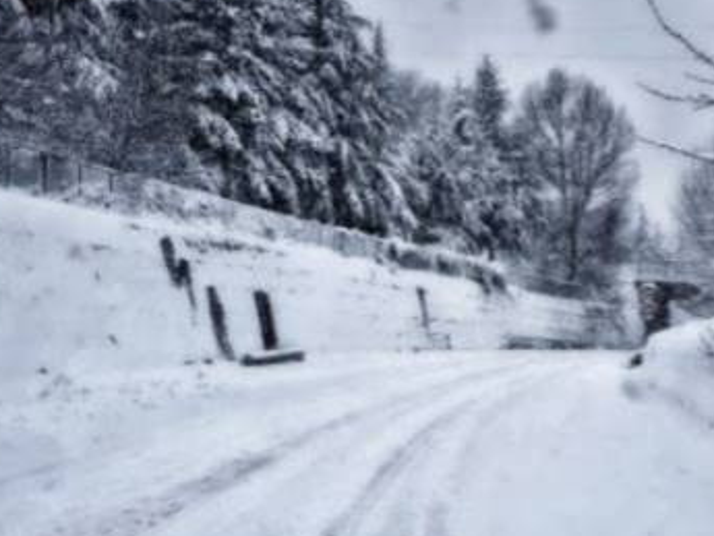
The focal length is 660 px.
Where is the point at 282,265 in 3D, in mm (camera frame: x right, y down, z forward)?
(-1480, -62, 14184)

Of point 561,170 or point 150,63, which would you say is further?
point 561,170

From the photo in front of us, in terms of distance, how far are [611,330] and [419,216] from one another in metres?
13.0

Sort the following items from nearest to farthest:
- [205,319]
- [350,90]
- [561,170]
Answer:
1. [205,319]
2. [350,90]
3. [561,170]

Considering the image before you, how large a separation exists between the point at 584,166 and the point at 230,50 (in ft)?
72.1

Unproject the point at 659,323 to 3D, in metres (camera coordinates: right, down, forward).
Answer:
(14.91, 2.77, 30.55)

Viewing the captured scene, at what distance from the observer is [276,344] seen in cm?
1293

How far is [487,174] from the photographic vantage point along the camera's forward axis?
32752mm

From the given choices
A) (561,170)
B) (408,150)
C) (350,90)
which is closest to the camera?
(350,90)

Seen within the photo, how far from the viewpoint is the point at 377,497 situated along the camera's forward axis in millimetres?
4220

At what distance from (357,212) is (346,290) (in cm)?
819

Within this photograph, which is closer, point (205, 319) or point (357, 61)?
point (205, 319)

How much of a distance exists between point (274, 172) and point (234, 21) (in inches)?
185

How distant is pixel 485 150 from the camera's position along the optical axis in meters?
33.4

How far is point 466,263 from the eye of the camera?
23.4 meters

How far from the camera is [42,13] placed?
18302 mm

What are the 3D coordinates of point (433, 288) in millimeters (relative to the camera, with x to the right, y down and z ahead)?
(2462, 633, 20440)

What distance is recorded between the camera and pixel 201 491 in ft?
14.4

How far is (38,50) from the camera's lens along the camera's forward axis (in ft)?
46.9

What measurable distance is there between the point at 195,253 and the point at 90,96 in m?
6.11

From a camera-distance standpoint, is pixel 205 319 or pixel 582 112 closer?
pixel 205 319

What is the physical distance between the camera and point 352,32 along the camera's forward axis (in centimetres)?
2543

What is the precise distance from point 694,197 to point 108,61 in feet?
65.6
